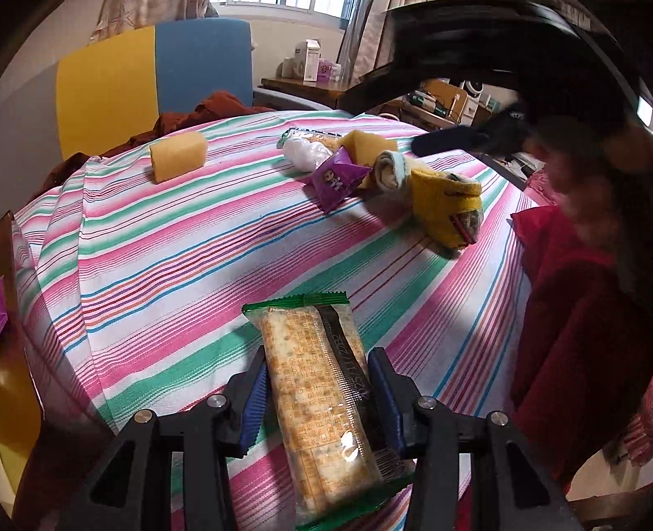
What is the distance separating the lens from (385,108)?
3.541 feet

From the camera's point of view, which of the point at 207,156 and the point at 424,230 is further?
the point at 207,156

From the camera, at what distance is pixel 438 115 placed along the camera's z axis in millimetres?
1397

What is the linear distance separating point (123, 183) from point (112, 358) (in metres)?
0.230

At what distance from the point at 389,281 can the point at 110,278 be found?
202 millimetres

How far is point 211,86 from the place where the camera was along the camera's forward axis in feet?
2.242

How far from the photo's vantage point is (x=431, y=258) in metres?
0.206

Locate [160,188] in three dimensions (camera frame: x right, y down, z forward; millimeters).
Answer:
(-175, -86, 221)

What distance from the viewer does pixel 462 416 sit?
0.222 feet

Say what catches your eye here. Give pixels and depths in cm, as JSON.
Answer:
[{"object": "purple snack pouch", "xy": [337, 179], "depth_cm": 21.9}, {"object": "yellow rolled cloth", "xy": [443, 203], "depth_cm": 18.8}, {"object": "striped tablecloth", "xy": [161, 261], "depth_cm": 15.3}, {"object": "yellow sponge", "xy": [367, 144], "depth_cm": 23.7}, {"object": "rolled cream towel", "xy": [392, 171], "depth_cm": 22.4}, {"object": "cracker packet", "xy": [321, 405], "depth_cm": 8.7}]

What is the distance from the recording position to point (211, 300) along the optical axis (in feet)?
0.461

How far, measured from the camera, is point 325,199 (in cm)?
22.7

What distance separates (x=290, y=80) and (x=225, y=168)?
3.376 ft

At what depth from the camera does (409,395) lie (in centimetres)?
8.0

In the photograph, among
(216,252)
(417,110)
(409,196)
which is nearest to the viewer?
(216,252)

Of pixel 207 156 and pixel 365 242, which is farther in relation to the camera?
pixel 207 156

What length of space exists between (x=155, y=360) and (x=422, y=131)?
0.762 m

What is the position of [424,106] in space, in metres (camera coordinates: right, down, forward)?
(0.658, -1.078, 1.374)
